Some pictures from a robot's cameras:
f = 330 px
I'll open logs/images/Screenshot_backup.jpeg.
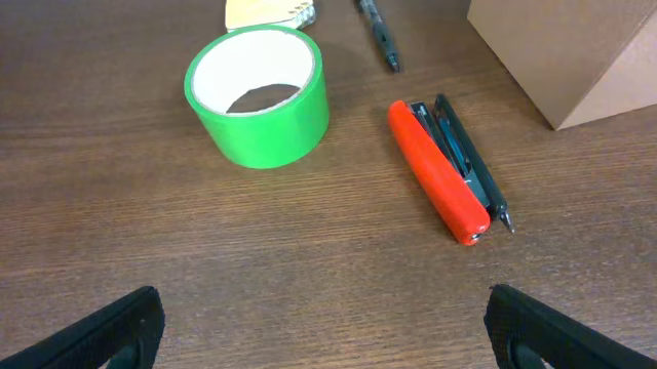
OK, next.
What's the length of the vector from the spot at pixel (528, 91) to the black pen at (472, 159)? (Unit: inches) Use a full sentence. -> Taking depth into account, the spot at pixel (528, 91) and the black pen at (472, 159) are 3.4 inches apart.
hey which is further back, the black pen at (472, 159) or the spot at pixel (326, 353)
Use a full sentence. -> Between the spot at pixel (326, 353) and the black pen at (472, 159), the one that lies farther from the camera is the black pen at (472, 159).
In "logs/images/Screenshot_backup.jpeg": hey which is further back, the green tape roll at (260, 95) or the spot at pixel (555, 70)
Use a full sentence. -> In terms of distance to the camera, between the green tape roll at (260, 95) and the spot at pixel (555, 70) the larger belongs to the green tape roll at (260, 95).
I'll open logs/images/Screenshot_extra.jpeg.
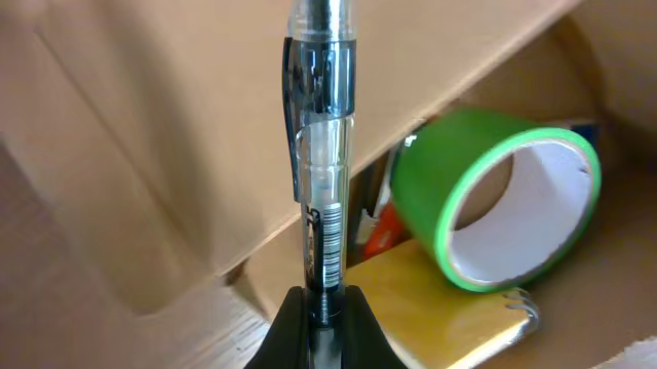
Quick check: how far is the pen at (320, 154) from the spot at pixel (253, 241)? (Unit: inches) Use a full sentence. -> Measured point to point, the pen at (320, 154) and the spot at pixel (253, 241) are 2.8 inches apart.
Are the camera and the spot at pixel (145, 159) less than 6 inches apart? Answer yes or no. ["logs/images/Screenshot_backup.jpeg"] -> no
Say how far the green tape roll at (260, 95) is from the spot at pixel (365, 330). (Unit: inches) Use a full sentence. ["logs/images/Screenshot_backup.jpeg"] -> Measured in 3D, the distance from the green tape roll at (260, 95) to the spot at pixel (365, 330) is 7.5 inches.
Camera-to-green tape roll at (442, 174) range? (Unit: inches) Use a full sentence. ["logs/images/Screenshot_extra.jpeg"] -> The green tape roll at (442, 174) lies at roughly 6.0 inches from the camera.
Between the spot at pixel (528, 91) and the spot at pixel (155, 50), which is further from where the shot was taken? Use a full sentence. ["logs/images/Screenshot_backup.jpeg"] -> As for the spot at pixel (155, 50) and the spot at pixel (528, 91), the farther away is the spot at pixel (155, 50).
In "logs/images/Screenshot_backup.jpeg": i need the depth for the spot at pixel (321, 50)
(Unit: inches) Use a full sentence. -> From the lens, the spot at pixel (321, 50) is about 11.3 inches away.
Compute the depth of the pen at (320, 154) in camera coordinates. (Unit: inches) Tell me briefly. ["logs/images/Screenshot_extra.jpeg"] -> The pen at (320, 154) is at a depth of 2.7 inches.
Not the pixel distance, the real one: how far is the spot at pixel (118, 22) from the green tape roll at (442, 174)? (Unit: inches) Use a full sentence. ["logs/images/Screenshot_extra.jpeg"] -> The estimated distance from the green tape roll at (442, 174) to the spot at pixel (118, 22) is 5.7 inches.
